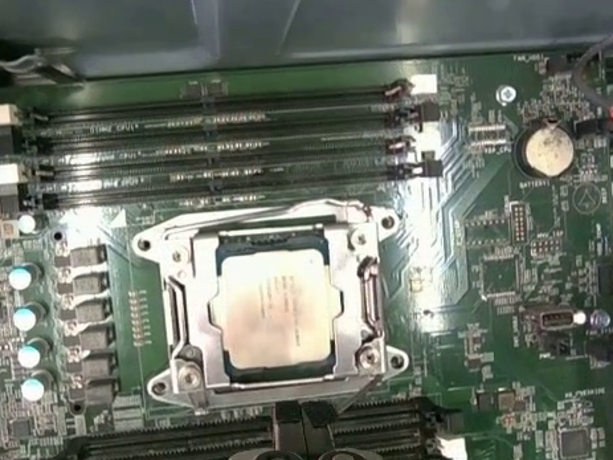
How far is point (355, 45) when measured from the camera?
0.19m

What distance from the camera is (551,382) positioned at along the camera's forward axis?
0.23 metres

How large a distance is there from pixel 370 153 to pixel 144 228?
0.298 feet

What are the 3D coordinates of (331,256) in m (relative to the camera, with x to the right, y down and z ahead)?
(0.009, 0.010, 0.201)

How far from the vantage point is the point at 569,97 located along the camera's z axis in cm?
21.9

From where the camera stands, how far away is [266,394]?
0.673 ft

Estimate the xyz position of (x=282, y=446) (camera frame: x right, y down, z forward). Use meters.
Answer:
(-0.006, 0.054, 0.132)

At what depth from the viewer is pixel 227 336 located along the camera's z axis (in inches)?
7.73

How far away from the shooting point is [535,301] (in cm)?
22.2

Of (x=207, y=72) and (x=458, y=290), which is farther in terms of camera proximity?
(x=458, y=290)

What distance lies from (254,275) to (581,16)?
14.4 centimetres

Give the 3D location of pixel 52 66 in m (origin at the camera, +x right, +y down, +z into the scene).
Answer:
(-0.090, -0.058, 0.178)

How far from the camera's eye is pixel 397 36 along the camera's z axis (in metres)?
0.18

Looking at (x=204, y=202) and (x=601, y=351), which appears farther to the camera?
(x=601, y=351)

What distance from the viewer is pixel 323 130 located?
0.20 metres

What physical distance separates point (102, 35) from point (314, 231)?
0.326 feet

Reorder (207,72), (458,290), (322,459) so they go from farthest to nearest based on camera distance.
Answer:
(458,290) → (207,72) → (322,459)

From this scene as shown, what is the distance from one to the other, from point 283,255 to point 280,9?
3.44 inches

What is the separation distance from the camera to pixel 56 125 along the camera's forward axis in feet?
0.60

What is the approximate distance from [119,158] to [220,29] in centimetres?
6.4

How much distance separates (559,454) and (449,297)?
3.30 inches

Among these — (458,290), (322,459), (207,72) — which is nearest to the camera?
(322,459)

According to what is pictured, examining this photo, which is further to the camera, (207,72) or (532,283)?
(532,283)
